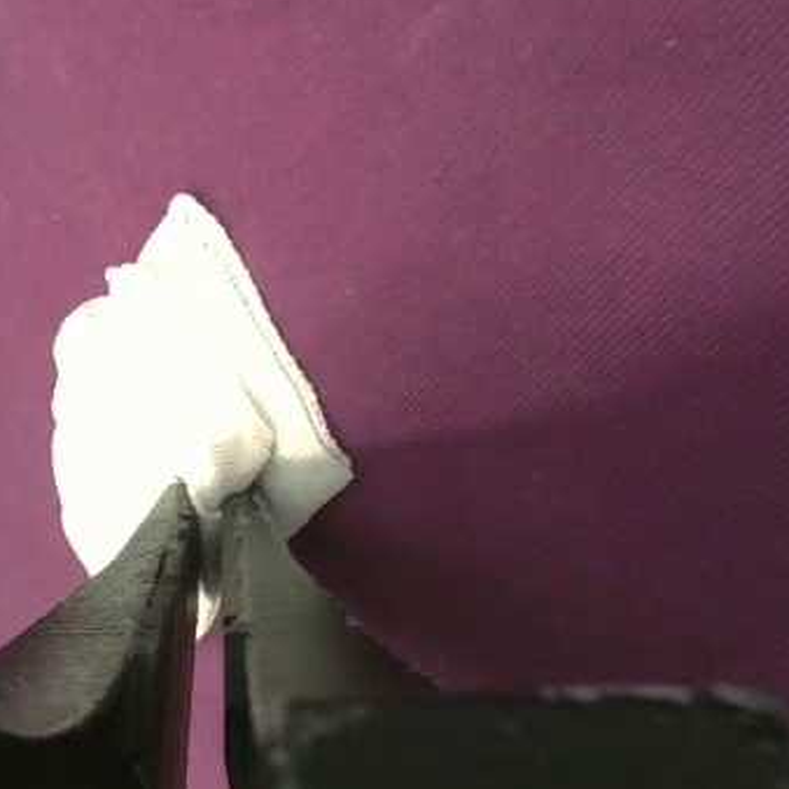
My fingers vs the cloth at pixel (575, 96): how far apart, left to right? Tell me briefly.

Maybe 36mm right.

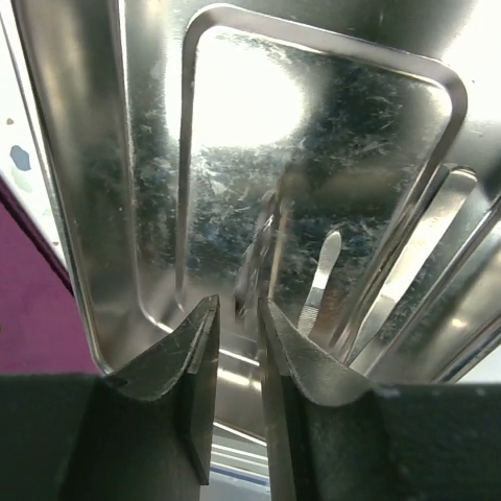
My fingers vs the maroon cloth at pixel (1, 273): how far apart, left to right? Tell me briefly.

Maybe 170mm left.

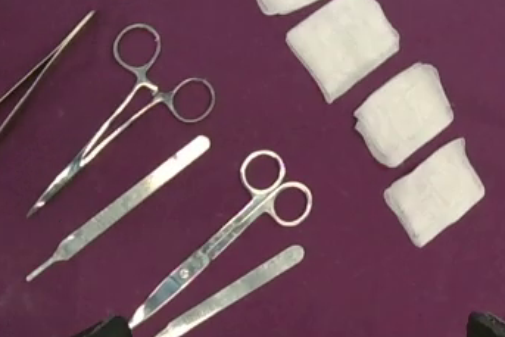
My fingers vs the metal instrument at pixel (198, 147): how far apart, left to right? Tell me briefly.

Maybe 68mm left.

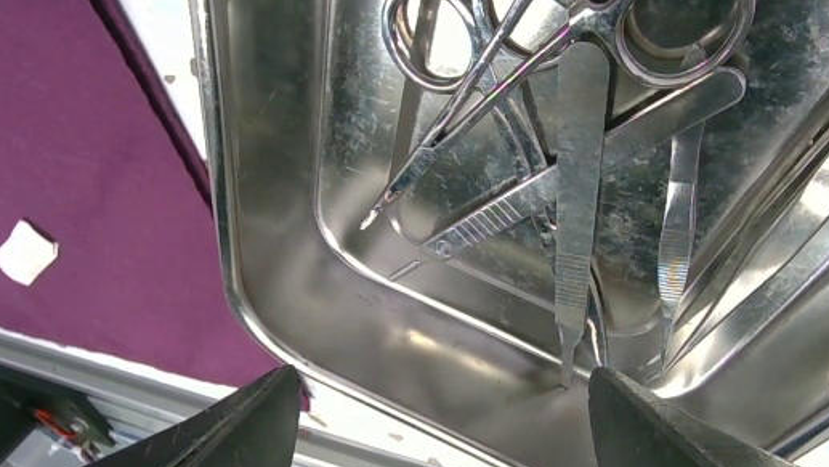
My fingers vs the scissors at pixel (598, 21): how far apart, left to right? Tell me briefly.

Maybe 33mm right.

